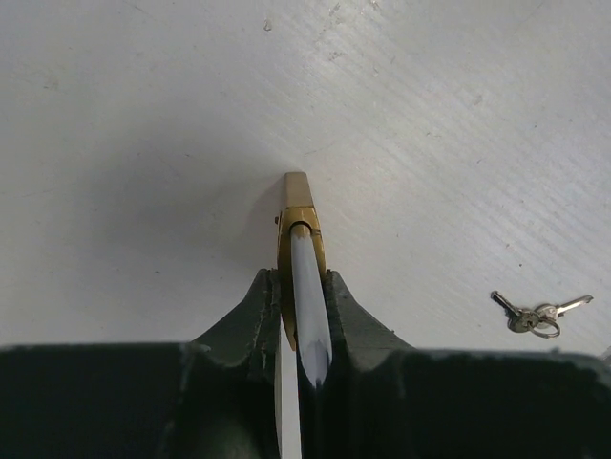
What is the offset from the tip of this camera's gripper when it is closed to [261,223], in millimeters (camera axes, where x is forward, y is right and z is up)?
(15, -20, 22)

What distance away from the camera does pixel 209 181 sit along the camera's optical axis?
15.5cm

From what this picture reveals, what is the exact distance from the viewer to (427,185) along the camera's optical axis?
0.17m

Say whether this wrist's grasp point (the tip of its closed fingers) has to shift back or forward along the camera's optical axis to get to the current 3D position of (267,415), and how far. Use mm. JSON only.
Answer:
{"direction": "back", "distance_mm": 63}

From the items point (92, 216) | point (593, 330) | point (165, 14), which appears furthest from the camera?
point (593, 330)

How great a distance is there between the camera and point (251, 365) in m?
0.07

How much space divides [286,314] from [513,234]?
123 mm

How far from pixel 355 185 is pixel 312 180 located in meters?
0.02

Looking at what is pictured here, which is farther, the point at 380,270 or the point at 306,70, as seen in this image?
the point at 380,270

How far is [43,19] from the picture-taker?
0.419 feet

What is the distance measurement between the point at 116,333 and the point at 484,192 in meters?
0.18

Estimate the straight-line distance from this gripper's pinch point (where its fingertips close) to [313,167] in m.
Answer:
0.05

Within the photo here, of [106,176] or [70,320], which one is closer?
[106,176]

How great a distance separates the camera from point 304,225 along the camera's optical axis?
0.390 ft

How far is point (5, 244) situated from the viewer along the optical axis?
15.6cm

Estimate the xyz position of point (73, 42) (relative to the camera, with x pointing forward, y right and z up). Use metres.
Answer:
(0.131, -0.083, 0.068)

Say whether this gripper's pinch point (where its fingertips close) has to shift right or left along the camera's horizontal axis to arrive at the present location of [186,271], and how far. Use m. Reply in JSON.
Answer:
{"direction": "left", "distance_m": 0.054}

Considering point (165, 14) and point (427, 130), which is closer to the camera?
point (165, 14)

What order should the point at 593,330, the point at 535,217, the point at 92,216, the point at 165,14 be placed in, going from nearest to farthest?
the point at 165,14
the point at 92,216
the point at 535,217
the point at 593,330

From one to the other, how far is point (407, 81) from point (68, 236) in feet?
0.51

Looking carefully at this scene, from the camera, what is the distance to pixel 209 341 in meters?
0.08

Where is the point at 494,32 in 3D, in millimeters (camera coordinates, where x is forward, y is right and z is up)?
(144, 73, 78)

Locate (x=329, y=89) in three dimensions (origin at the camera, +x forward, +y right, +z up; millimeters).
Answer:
(146, 9, 56)

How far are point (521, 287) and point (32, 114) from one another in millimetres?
233

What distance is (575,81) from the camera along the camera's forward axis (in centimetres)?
15.5

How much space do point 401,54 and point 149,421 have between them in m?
0.15

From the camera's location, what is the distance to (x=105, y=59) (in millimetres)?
134
